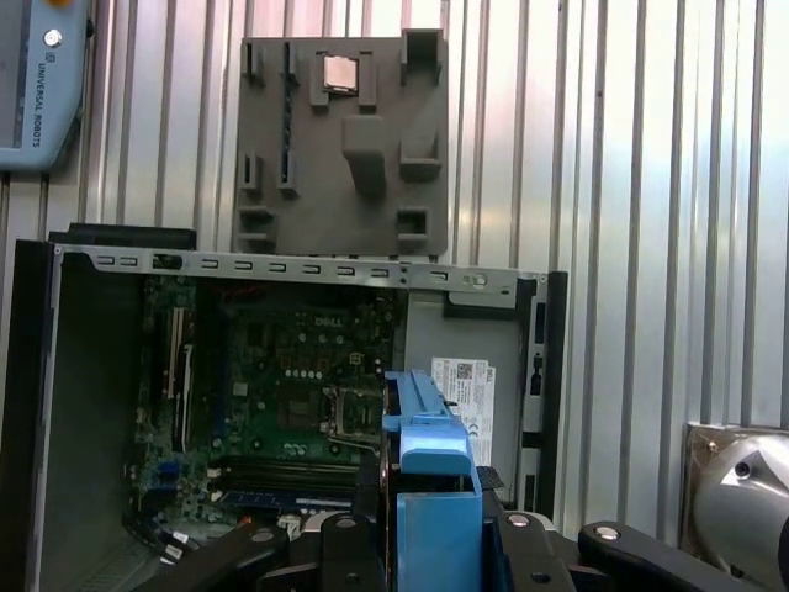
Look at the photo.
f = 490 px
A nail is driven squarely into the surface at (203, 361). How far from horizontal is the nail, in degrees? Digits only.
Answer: 3
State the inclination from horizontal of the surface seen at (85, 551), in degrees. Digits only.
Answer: 81
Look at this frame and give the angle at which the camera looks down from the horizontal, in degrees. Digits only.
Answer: 88
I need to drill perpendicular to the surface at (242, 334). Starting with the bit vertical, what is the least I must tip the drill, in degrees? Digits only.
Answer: 3
